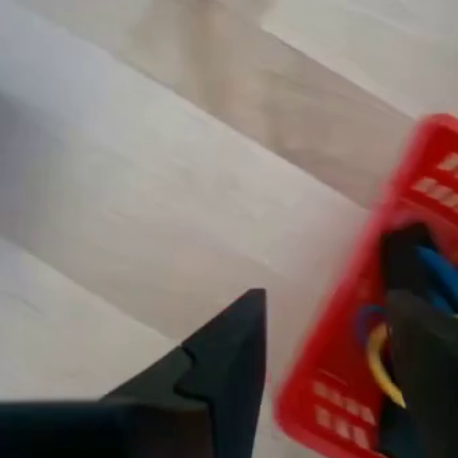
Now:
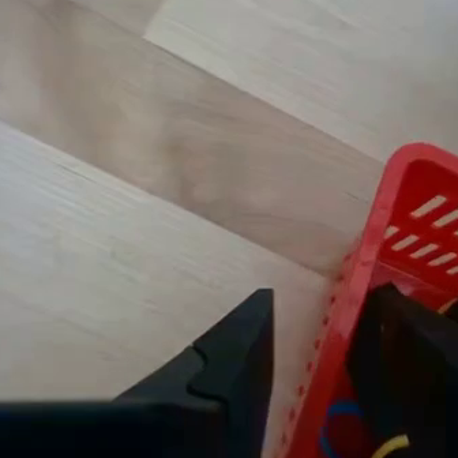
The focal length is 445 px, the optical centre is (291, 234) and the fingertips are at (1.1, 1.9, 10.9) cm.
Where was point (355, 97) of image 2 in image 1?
[416, 76]
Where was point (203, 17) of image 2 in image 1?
[304, 10]
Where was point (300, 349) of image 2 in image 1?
[343, 262]
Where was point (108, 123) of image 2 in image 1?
[230, 88]
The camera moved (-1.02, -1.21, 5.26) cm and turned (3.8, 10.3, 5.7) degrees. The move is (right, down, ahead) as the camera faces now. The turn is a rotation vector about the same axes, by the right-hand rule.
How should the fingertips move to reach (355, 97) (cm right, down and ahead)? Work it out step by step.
Match in image 1: (416, 76)
Lens distortion: small
Corrected for the turn = (416, 76) rotated by (-3.8, -10.3, -5.7) degrees = (318, 106)
Shift in x = 318 - 355 = -37 px
Pixels from centre = 318 - 291 = 27 px
Depth = (focal length * move right - pixels from centre * move ahead) / shift = (445 * (-1.02) - 27 * 5.26) / (-37) = (-453.9 - 142.02) / (-37) = -595.92 / (-37) = 16.1 cm
Right of the camera = (x - centre x) * depth / focal length = (355 - 291) * 16.1 / 445 = 2.3 cm
Down from the camera = (y - centre y) * depth / focal length = (97 - 234) * 16.1 / 445 = -5.0 cm
Offset = (right, down, depth) - fingertips = (2.3, -5.0, 16.1) - (1.1, 1.9, 10.9) = (1.2, -6.9, 5.2) cm
Between the fingers? no
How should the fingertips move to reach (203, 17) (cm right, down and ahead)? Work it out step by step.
Match in image 1: (304, 10)
Lens distortion: small
Corrected for the turn = (304, 10) rotated by (-3.8, -10.3, -5.7) degrees = (204, 47)
Shift in y = 47 - 17 = 30 px
Pixels from centre = 47 - 234 = -187 px
Depth = (focal length * move down - pixels from centre * move ahead) / shift = (445 * (-1.21) - (-187) * 5.26) / 30 = (-538.45 - (-983.62)) / 30 = 445.17 / 30 = 14.8 cm
Right of the camera = (x - centre x) * depth / focal length = (203 - 291) * 14.8 / 445 = -2.9 cm
Down from the camera = (y - centre y) * depth / focal length = (17 - 234) * 14.8 / 445 = -7.2 cm
Offset = (right, down, depth) - fingertips = (-2.9, -7.2, 14.8) - (1.1, 1.9, 10.9) = (-4.0, -9.1, 3.9) cm
Between the fingers? no
